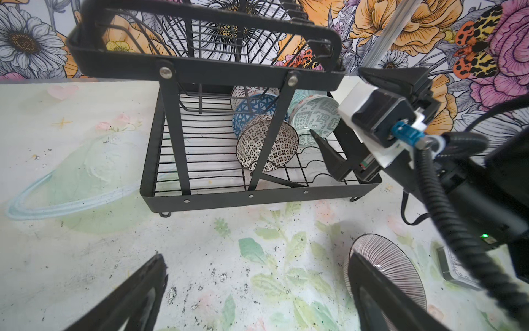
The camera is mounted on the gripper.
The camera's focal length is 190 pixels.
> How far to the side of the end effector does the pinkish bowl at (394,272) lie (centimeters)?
Right by 21.9 cm
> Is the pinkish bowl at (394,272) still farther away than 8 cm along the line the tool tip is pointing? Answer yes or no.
Yes
